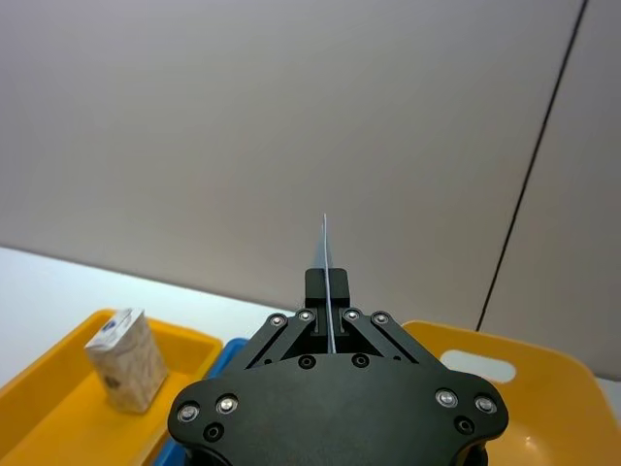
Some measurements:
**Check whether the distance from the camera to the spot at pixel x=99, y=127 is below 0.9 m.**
Yep

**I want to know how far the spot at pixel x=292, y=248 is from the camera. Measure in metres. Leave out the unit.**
0.572

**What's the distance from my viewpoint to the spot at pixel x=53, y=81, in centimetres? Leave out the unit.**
53.8

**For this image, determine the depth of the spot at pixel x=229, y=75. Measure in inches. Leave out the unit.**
18.8

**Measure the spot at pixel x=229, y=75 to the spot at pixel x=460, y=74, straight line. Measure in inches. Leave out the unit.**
10.8

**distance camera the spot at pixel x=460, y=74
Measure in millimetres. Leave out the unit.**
420

